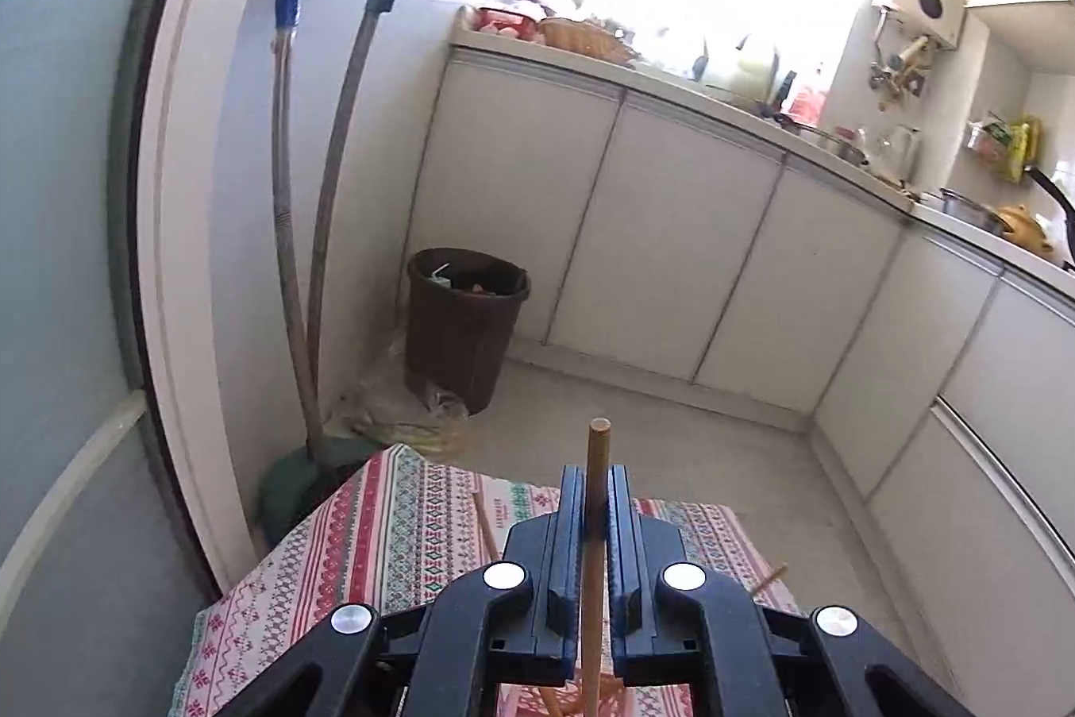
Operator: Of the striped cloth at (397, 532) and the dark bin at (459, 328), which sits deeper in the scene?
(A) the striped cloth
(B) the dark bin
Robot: B
